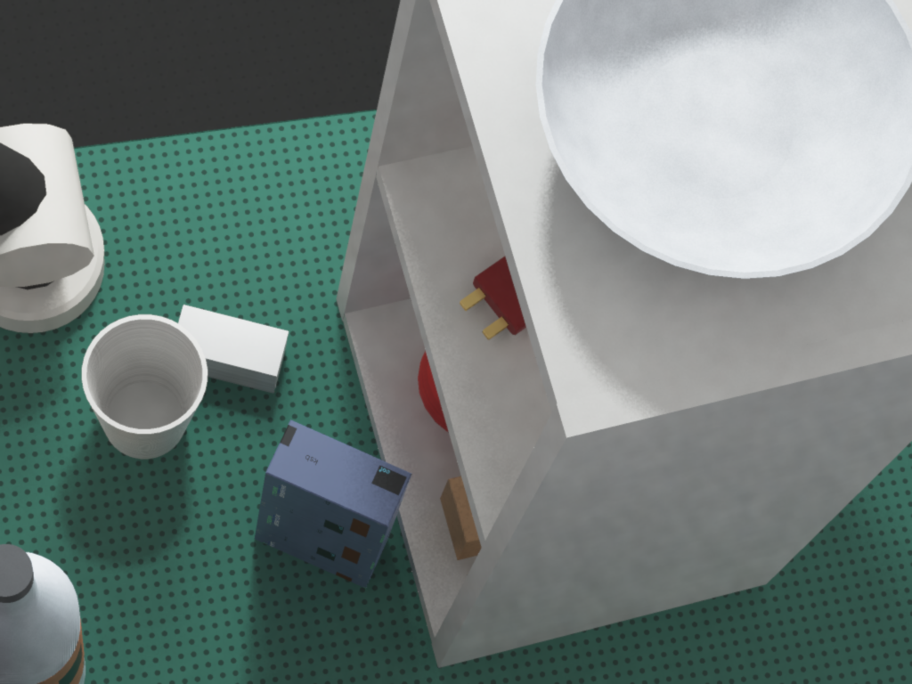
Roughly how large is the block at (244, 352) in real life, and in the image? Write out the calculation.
Real size: about 5.9 cm
Endpoints: (196, 341), (281, 362)
Apparent size = sqrt((281 - 196)^2 + (362 - 341)^2) = 88 px
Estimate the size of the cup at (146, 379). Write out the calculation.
Real size: about 9.1 cm
Endpoints: (116, 321), (179, 440)
Apparent size = sqrt((179 - 116)^2 + (440 - 321)^2) = 135 px
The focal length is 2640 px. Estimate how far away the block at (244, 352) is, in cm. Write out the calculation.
Depth = focal length * real size / apparent size = 2640 * 5.9 / 88 = 177.0 cm
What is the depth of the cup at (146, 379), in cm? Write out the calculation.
Depth = focal length * real size / apparent size = 2640 * 9.1 / 135 = 178.0 cm
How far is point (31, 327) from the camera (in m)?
1.81
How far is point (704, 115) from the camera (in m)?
1.30
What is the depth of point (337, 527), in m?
1.69
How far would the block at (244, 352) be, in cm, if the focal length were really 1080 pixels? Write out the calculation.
Depth = focal length * real size / apparent size = 1080 * 5.9 / 88 = 72.4 cm
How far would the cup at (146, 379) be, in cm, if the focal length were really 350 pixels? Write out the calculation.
Depth = focal length * real size / apparent size = 350 * 9.1 / 135 = 23.6 cm
